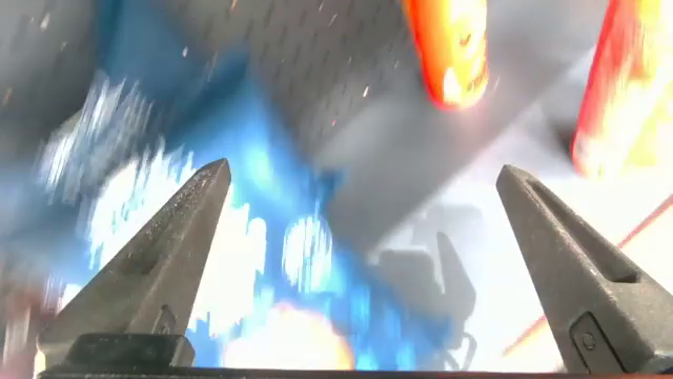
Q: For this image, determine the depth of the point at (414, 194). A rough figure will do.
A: About 36cm.
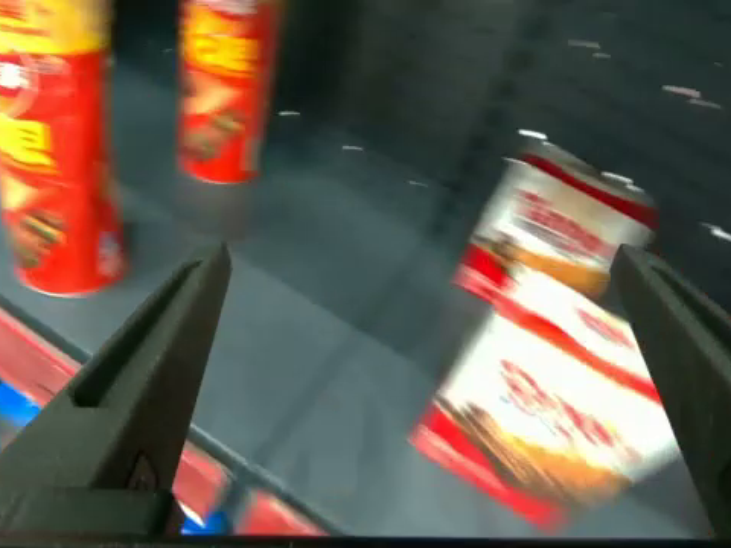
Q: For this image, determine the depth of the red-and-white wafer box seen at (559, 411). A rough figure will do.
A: About 28cm.
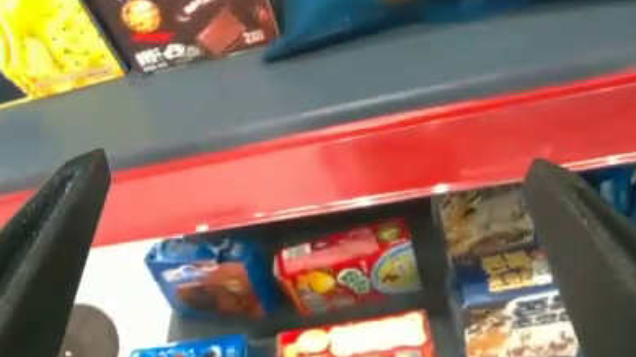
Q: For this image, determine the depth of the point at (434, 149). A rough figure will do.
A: About 26cm.
